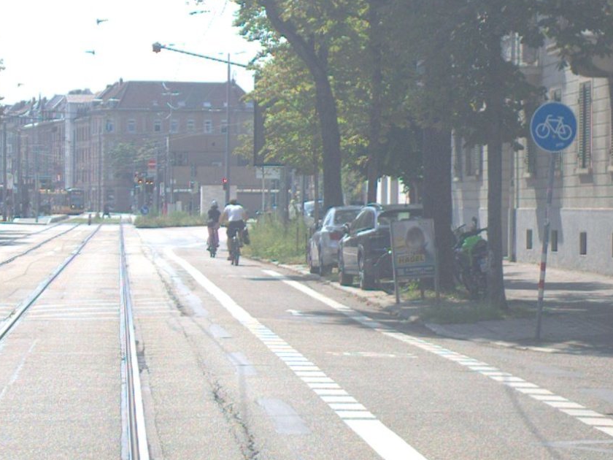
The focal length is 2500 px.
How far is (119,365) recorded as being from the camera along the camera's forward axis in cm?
2290

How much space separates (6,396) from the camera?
19040 millimetres

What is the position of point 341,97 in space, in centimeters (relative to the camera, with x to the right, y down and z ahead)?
(80, -301, 5749)

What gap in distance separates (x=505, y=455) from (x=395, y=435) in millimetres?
1240

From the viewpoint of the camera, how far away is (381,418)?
17.7 m

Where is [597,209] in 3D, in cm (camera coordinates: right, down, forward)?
(592, -41, 5128)

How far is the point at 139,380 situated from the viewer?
69.0 ft

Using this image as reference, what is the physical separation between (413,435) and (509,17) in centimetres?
1690

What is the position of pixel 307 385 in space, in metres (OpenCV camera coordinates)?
(0.01, 1.28, 20.85)

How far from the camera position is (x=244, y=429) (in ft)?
54.9

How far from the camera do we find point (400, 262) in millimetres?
43520

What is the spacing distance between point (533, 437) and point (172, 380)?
17.1 ft

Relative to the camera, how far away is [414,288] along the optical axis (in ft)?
134

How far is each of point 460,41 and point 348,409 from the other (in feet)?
50.8

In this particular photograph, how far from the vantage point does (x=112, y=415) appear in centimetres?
1760

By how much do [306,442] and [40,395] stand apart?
145 inches

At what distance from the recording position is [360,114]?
2314 inches
